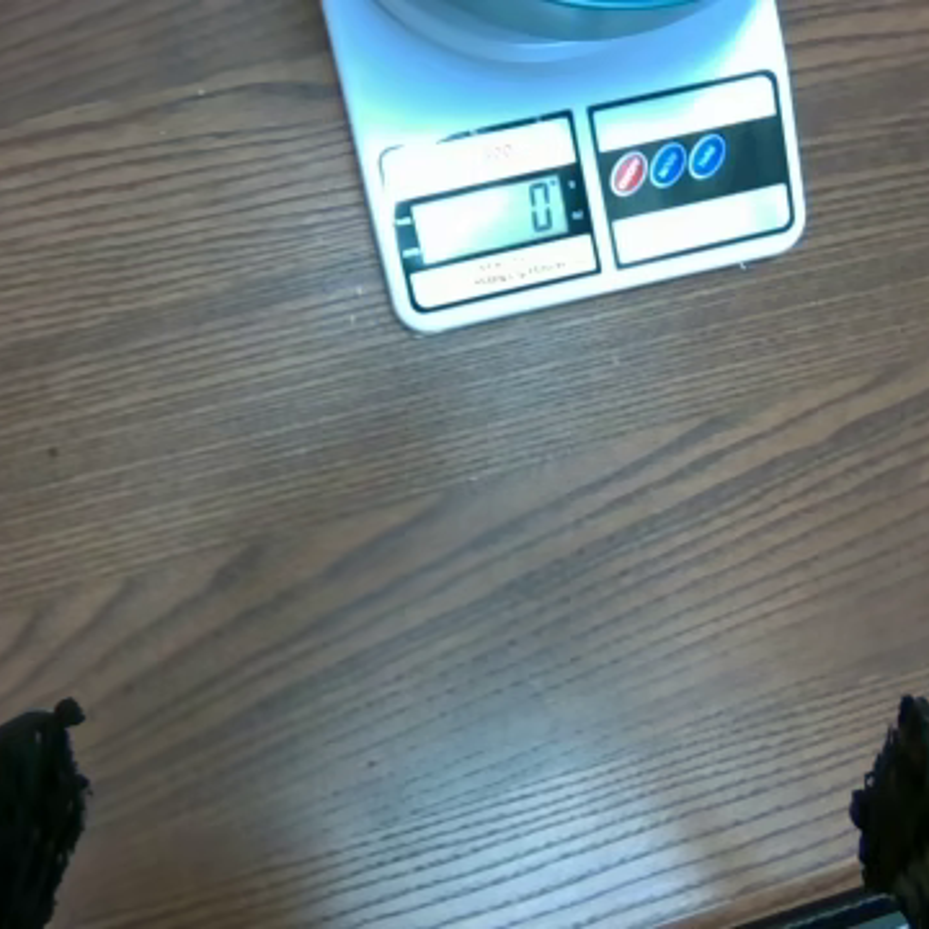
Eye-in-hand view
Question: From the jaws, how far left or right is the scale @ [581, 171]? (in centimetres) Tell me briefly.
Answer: 3.2 cm to the right, approximately.

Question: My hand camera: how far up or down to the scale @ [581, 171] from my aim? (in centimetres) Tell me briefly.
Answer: 3.6 cm up in the tool frame.

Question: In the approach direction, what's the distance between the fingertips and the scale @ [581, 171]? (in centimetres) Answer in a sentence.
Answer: The scale @ [581, 171] is 23.5 cm ahead.

